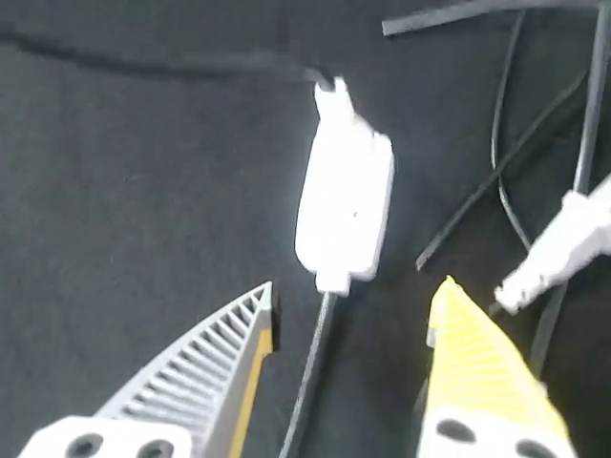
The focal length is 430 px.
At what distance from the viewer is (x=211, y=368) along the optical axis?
93mm

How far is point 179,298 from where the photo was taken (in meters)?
0.18

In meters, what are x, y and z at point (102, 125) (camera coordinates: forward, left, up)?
(0.232, 0.102, 0.052)

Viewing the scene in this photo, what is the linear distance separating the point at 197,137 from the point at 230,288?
0.261 feet

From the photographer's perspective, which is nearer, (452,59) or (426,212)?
(426,212)

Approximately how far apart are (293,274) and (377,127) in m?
0.07

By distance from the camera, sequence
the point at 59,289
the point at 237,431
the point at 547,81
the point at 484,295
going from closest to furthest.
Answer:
the point at 237,431
the point at 484,295
the point at 547,81
the point at 59,289

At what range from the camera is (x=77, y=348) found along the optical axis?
18.8cm

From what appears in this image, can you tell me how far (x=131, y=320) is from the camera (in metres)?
0.19

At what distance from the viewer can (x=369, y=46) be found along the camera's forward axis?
0.21 meters

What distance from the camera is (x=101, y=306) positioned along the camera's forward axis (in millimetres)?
192

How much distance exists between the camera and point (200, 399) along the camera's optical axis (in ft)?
0.28

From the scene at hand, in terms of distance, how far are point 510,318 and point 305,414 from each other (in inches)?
3.11

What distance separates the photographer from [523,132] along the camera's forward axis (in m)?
0.17

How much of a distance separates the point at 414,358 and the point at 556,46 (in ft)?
0.47

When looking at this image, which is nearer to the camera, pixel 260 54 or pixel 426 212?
pixel 426 212

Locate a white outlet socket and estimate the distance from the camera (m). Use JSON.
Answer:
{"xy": [344, 206], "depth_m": 0.157}

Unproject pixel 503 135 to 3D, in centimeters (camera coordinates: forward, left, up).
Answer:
(17.5, -8.4, 3.6)
